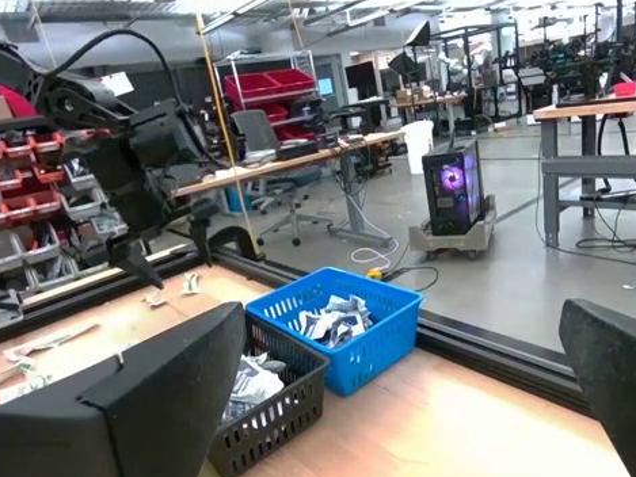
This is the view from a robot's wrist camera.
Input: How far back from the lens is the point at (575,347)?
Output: 9.4 cm
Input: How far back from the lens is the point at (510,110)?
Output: 422.4 cm
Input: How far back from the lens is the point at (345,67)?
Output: 420.6 cm
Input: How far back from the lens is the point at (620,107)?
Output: 170.9 cm
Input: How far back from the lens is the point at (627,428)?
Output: 7.8 cm
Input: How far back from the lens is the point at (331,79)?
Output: 421.7 cm
